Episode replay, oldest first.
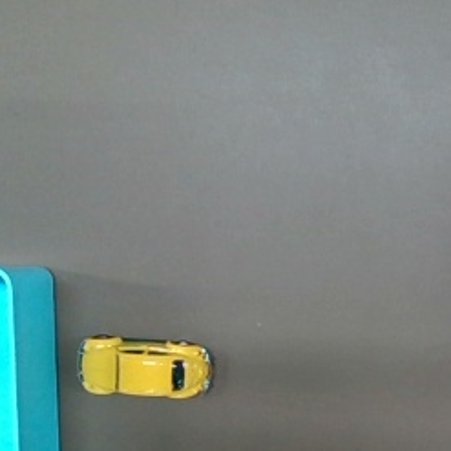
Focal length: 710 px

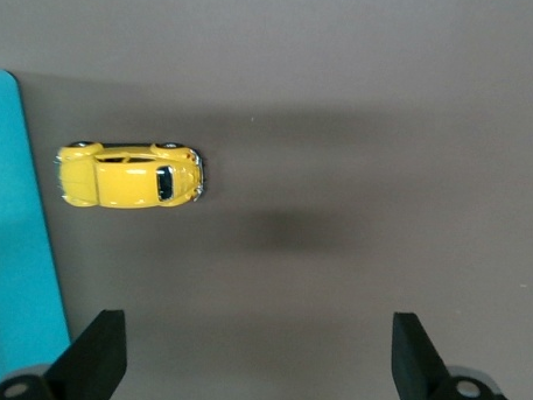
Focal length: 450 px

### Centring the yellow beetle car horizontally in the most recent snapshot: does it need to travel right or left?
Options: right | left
right

